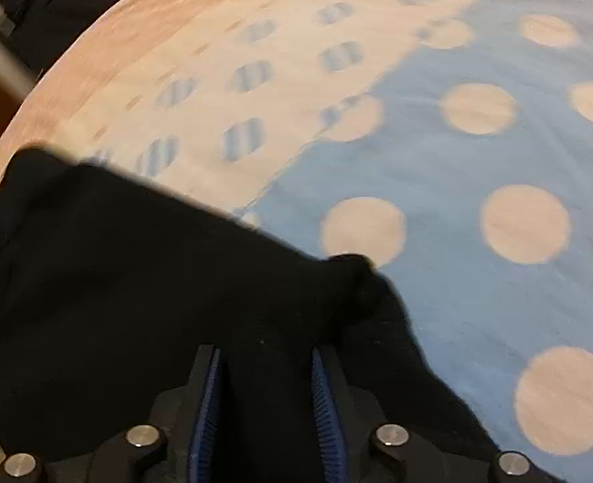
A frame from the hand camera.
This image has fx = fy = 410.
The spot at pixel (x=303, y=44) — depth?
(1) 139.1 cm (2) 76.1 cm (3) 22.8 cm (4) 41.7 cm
3
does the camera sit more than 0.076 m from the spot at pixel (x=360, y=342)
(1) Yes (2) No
1
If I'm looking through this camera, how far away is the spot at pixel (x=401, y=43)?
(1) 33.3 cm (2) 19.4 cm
2
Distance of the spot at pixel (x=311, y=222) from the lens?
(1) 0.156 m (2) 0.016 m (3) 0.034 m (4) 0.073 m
1
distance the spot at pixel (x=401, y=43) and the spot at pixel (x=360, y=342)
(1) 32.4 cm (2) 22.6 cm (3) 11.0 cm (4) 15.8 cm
4
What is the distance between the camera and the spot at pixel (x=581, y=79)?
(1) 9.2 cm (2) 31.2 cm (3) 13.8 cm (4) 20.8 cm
3
